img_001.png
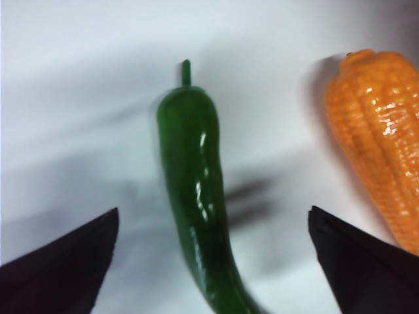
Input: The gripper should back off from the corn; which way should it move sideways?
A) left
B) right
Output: A
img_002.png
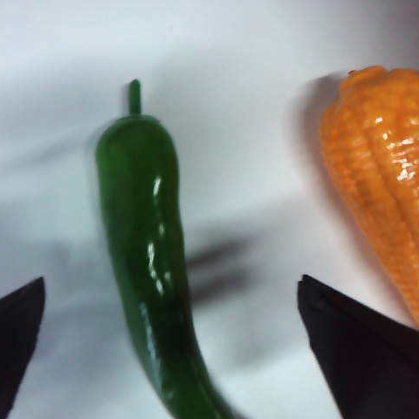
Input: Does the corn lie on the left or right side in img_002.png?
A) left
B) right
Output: B
